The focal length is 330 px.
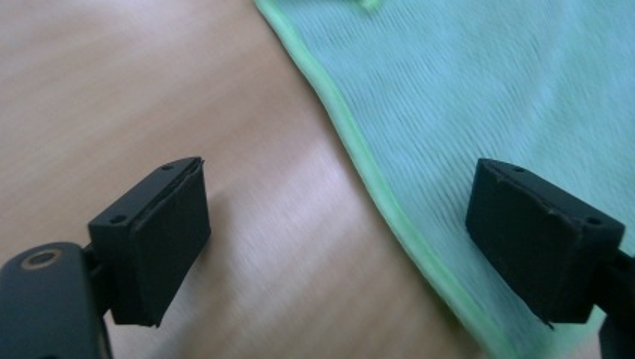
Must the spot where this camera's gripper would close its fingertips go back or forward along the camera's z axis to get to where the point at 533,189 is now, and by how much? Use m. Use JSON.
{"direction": "back", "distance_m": 0.034}

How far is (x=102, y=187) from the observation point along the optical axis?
0.351 ft

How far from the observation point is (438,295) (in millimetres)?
95

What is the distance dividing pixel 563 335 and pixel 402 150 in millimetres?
69

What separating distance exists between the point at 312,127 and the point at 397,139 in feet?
0.102

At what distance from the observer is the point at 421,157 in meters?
0.112

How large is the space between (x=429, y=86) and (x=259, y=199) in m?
0.079

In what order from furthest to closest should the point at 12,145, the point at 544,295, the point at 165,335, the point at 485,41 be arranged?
the point at 485,41 → the point at 12,145 → the point at 165,335 → the point at 544,295

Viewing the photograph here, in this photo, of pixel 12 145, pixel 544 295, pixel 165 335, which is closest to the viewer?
pixel 544 295

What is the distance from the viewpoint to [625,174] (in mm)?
106

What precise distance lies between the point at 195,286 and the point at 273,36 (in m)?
0.102

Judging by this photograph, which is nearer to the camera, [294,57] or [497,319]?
[497,319]

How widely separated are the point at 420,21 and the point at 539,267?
113mm

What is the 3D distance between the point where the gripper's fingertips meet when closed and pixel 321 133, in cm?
1.6

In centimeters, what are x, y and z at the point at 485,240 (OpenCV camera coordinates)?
(4.5, 1.6, 8.7)

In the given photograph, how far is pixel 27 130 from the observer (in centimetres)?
11.5

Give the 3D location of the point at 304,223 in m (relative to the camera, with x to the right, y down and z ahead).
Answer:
(-0.004, 0.014, 0.104)

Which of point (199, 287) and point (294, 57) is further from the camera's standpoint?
point (294, 57)

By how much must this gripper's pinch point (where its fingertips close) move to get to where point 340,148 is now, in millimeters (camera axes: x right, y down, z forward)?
(3, -6, 8)

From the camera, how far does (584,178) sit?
10.5 cm

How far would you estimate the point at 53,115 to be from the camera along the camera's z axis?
0.118 m

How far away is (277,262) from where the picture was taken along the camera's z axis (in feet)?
0.325

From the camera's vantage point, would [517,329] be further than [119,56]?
No

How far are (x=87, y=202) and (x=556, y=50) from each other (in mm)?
188

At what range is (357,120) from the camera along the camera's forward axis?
120 millimetres

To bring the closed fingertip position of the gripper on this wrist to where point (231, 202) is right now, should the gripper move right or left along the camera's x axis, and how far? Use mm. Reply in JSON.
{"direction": "left", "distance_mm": 33}

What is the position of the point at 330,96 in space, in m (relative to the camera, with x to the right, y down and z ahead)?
(0.005, -0.031, 0.122)
